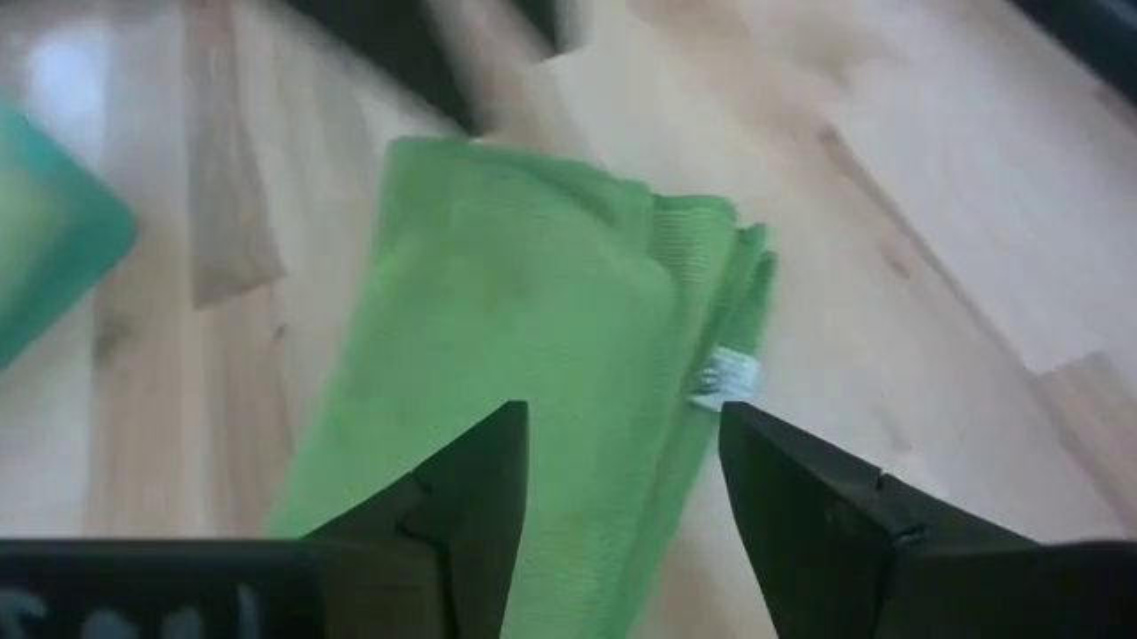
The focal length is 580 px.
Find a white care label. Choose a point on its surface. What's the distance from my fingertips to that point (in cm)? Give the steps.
Where the fingertips would meet: at (624, 420), depth ≈ 10.9 cm
White care label: at (729, 378), depth ≈ 18.6 cm
Forward = object depth − fingertip depth = 18.6 − 10.9 = 7.7 cm
Right of the fingertips ≈ 4.1 cm
Down from the fingertips ≈ 0.0 cm
Total distance = √(forward² + right² + down²) = √(7.7² + 4.1² + 0.0²) = 8.7 cm
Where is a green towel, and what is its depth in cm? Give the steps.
Position in the image: (562, 284)
Edge pixels: (348, 333), (705, 447)
Size in pixels = √((705 − 348)² + (447 − 333)²) = 375 px
True size ≈ 11.9 cm
Distance = focal length × true size ÷ size in pixels = 580 × 11.9 ÷ 375 = 18.4 cm
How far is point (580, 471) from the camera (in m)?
0.163
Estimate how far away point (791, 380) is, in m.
0.184
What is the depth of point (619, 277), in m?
0.175
